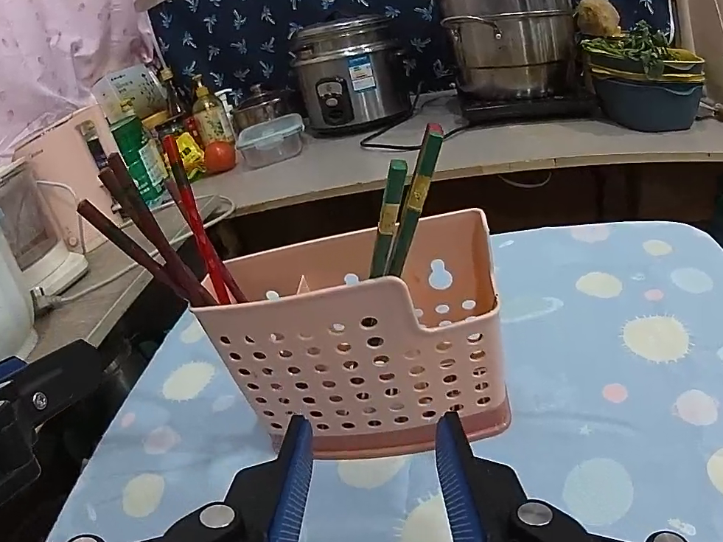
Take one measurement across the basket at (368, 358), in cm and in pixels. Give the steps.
True span ≈ 15.8 cm
Edges: (333, 237), (377, 456)
Apparent span = √((377 − 333)² + (456 − 237)²) = 223 px
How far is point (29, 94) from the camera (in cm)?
66.6
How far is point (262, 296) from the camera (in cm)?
32.3
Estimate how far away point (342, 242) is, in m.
0.295
